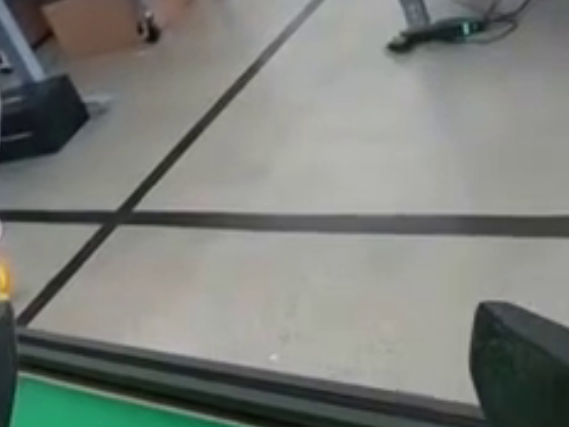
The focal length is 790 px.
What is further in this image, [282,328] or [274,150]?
[274,150]

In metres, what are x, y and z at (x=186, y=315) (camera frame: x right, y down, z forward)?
(-0.240, 0.244, 1.876)

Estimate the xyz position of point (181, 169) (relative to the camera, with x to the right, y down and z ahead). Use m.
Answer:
(-0.337, -0.142, 2.503)

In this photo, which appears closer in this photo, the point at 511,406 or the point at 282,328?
the point at 511,406

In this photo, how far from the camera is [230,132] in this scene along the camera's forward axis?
2589 mm

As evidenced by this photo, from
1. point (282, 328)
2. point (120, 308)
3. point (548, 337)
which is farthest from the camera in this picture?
point (120, 308)

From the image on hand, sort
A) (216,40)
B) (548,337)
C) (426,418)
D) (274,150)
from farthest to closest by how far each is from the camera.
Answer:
(216,40)
(274,150)
(426,418)
(548,337)

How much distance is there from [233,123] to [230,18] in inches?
40.79

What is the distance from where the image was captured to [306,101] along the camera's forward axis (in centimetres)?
258.2

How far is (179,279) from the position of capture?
2.019 m

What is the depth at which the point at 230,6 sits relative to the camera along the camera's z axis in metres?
3.626

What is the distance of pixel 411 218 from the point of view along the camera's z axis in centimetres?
190.8

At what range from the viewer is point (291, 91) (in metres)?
2.694

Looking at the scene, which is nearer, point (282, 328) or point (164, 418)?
point (164, 418)

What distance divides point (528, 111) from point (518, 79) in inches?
6.90

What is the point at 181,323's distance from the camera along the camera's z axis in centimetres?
186.5

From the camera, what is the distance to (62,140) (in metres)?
2.999

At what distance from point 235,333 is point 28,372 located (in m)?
1.317

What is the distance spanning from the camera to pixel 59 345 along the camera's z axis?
45.3cm

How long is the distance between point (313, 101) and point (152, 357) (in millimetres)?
2204

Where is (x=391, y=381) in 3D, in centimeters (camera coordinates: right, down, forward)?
(19.2, 31.4, 152.4)

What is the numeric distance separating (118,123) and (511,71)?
4.735ft

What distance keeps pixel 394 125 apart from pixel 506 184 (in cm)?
46.0
